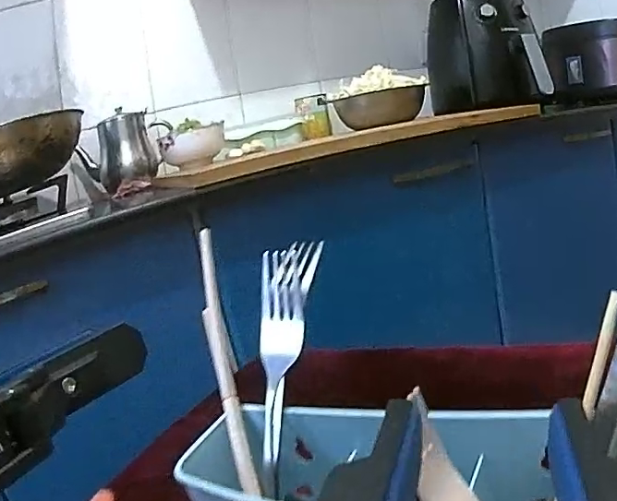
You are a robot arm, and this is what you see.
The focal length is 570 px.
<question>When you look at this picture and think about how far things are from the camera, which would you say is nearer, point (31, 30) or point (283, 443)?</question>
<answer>point (283, 443)</answer>
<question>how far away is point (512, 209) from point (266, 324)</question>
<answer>around 30.0 inches</answer>
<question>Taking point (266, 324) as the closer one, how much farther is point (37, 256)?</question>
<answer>around 14.1 inches</answer>
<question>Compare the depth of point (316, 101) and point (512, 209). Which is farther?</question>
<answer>point (316, 101)</answer>
